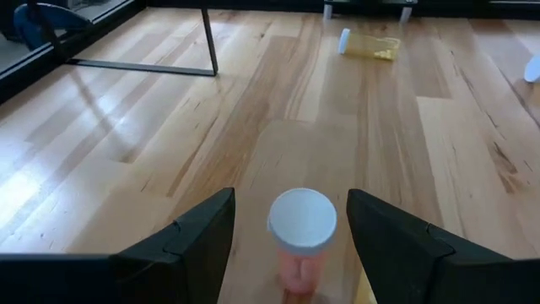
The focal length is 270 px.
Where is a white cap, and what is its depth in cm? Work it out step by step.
Position in the image: (302, 216)
Edge pixels: (271, 206), (332, 236)
Size in pixels = √((332 - 271)² + (236 - 206)²) = 68 px
Physical size ≈ 2.5 cm
Distance from the camera = focal length × physical size / size in pixels = 270 × 2.5 / 68 = 9.9 cm
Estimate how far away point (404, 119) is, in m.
0.23
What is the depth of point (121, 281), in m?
0.04
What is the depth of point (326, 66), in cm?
29.7
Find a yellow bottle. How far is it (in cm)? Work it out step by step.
Position in the image: (359, 45)
Edge pixels: (340, 40), (396, 52)
Size in pixels = √((396 - 340)² + (52 - 40)²) = 57 px
Physical size ≈ 6.3 cm
Distance from the camera = focal length × physical size / size in pixels = 270 × 6.3 / 57 = 29.8 cm
